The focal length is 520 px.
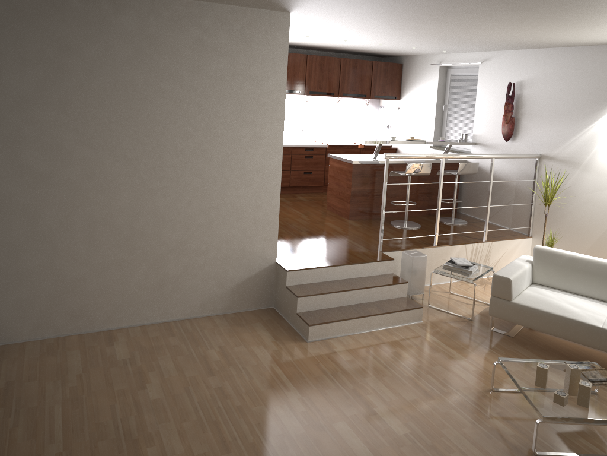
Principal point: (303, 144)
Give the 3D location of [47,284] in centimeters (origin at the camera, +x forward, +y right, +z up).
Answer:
(413, -204, -111)

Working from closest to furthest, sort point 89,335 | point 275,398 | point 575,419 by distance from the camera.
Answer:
point 575,419
point 275,398
point 89,335

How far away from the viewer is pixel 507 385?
3.90 metres

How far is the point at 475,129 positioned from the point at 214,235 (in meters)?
4.38

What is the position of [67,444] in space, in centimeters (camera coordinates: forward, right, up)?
(298, -135, -172)

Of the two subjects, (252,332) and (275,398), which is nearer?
(275,398)

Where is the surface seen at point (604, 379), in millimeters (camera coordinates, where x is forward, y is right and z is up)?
(3499, 2032, -1581)

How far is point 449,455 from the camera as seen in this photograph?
3083 millimetres

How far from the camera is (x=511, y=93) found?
6862mm

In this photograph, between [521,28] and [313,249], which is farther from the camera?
[313,249]

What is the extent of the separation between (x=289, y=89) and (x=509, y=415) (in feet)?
18.2

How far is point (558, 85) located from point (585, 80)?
0.34 meters

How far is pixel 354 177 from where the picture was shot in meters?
6.79

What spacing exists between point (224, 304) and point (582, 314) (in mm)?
3092

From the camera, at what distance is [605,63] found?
18.7ft

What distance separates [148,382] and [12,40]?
2.66m

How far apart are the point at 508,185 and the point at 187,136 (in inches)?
176

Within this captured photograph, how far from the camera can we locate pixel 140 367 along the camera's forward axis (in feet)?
12.6

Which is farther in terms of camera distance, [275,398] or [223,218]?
[223,218]

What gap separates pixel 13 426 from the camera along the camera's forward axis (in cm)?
311

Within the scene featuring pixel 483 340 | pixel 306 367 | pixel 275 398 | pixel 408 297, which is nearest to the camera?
pixel 275 398

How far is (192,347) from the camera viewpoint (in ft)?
13.7

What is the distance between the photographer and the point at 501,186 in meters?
7.00
